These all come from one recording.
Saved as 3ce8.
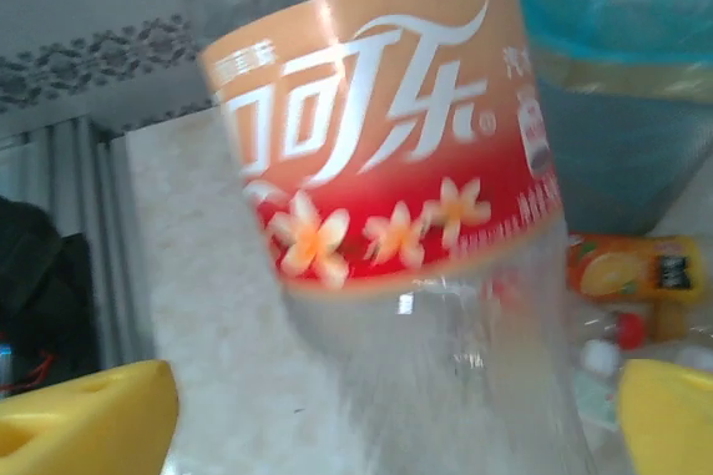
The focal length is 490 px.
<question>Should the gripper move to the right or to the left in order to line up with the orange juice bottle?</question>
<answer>right</answer>
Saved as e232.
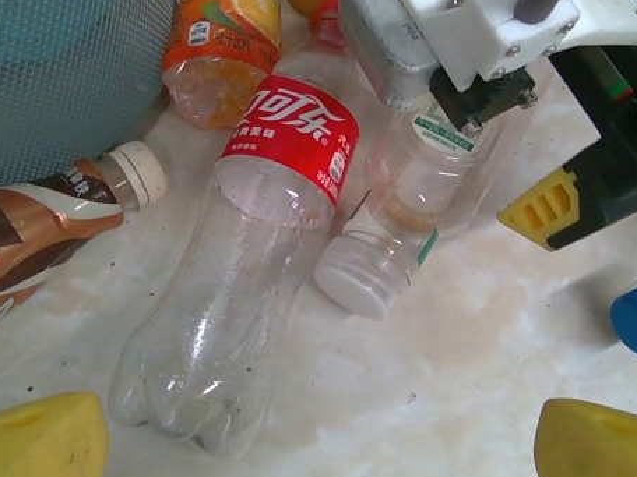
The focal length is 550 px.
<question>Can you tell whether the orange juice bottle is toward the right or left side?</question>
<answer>left</answer>
